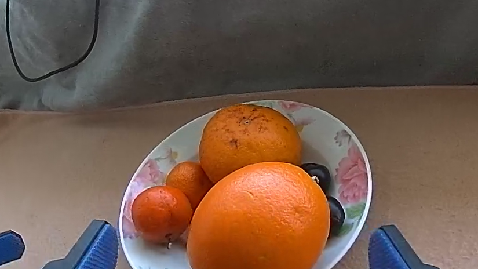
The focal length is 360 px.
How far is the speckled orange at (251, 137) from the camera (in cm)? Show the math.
Actual span ≈ 7.0 cm
Opposite edges: (198, 150), (296, 128)
Span in pixels = √((296 - 198)² + (150 - 128)²) = 100 px
Depth = focal length × actual span / span in pixels = 360 × 7.0 / 100 = 25.2 cm
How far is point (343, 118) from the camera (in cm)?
29.2
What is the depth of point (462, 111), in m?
0.254
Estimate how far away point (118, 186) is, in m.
0.322
